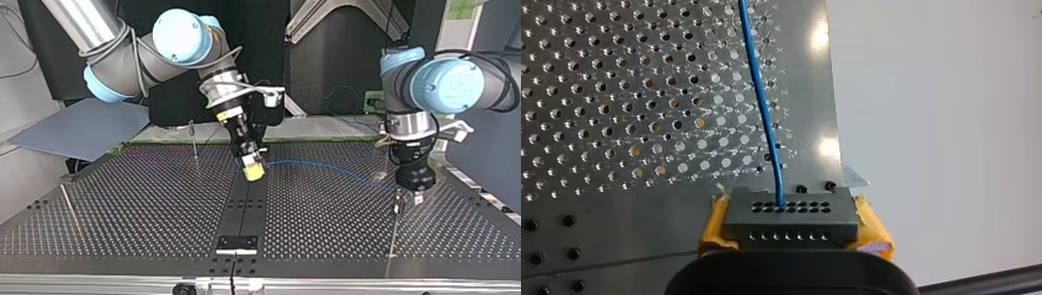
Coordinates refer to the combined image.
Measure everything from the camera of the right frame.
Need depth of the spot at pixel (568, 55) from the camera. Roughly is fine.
32 cm

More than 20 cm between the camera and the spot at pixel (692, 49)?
Yes

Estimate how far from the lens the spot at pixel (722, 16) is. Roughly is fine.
34 cm

